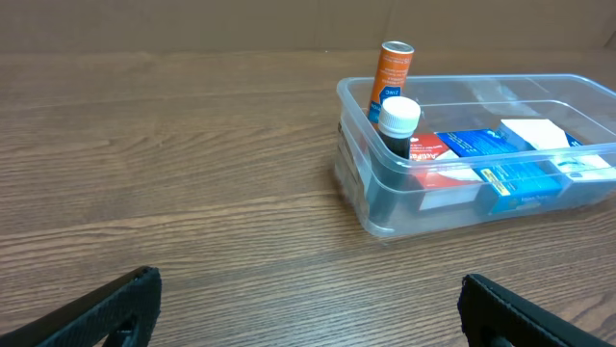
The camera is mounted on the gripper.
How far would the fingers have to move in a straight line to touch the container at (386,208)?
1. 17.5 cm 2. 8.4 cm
1.
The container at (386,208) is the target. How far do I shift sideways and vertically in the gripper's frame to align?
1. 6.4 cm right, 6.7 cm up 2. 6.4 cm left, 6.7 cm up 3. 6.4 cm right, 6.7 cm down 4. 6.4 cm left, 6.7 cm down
3.
